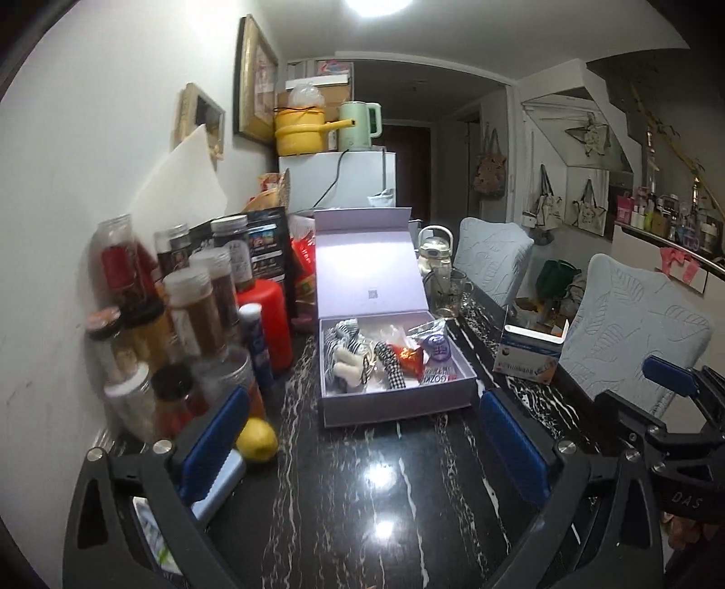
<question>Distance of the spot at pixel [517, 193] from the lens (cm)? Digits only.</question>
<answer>177.1</answer>
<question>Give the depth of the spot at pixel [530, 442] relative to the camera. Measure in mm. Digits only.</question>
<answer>69</answer>
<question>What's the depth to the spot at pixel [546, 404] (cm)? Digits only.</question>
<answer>36.4</answer>
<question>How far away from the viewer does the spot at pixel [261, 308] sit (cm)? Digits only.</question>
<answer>38.9</answer>
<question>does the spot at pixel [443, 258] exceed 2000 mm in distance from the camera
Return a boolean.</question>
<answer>false</answer>
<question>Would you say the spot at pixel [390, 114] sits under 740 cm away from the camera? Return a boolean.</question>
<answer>true</answer>
